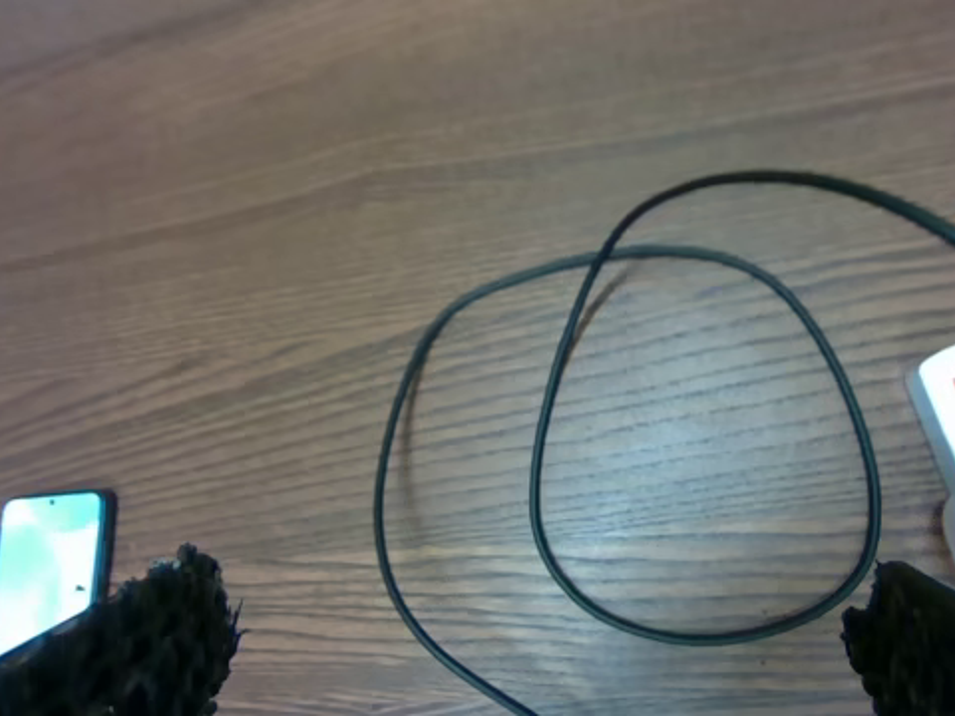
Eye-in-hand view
How far off are the gripper fingertips from the phone located at (52,563)? No need to be exact. Tell me briefly.
Around 41 cm to the phone located at (52,563).
